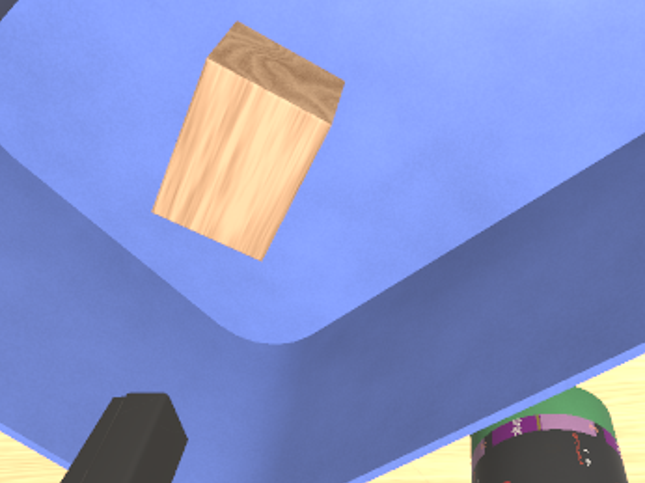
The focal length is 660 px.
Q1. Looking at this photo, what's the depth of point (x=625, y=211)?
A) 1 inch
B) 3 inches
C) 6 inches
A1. C

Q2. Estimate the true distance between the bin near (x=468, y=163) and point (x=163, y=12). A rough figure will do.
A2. 3 inches

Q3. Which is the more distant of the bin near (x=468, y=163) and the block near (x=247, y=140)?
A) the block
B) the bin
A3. B

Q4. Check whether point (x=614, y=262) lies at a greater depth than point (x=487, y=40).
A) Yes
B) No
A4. B

